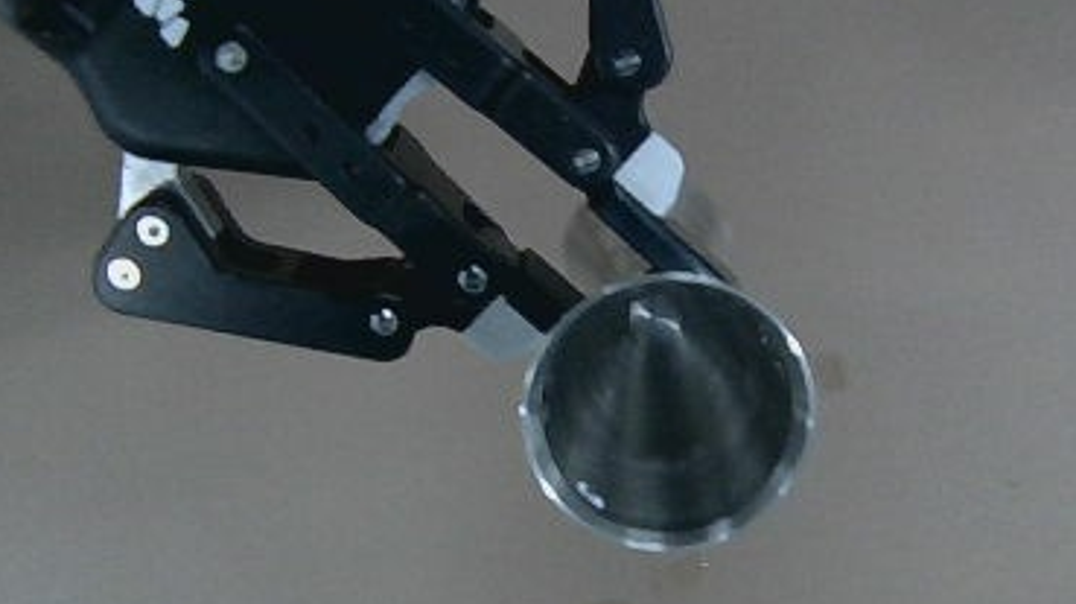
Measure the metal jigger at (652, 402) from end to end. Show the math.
Physical span ≈ 4.6 cm
Edge pixels: (550, 340), (787, 483)
Span in pixels = sqrt((787 - 550)^2 + (483 - 340)^2) = 277 px
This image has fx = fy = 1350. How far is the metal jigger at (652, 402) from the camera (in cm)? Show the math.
Distance = focal length * physical span / span in pixels = 1350 * 4.6 / 277 = 22.4 cm
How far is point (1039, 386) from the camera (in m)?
0.475
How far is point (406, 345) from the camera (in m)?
0.250
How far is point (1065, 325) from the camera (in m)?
0.472
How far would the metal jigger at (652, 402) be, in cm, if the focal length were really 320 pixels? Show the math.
Distance = focal length * physical span / span in pixels = 320 * 4.6 / 277 = 5.3 cm
